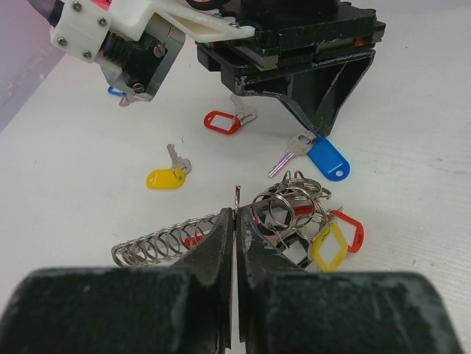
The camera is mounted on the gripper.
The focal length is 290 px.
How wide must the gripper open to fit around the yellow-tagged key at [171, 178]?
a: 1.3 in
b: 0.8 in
b
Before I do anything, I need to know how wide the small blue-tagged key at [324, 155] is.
0.9 in
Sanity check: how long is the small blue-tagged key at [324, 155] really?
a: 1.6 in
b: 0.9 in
a
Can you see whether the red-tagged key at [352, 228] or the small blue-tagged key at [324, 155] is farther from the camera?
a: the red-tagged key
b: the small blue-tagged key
b
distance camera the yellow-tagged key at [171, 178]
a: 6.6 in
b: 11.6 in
b
